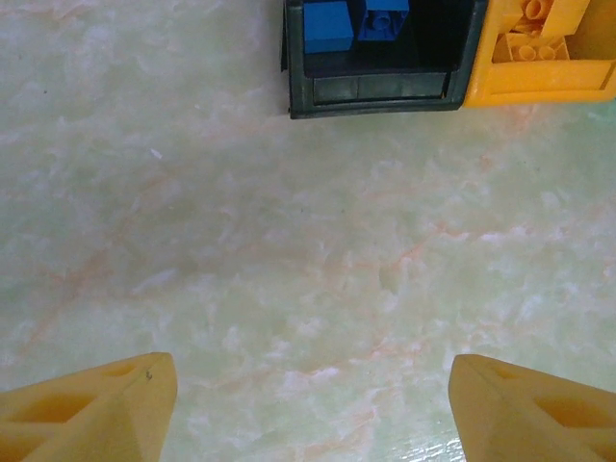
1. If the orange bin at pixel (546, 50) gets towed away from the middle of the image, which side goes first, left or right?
right
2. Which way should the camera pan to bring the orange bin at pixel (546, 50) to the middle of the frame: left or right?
right
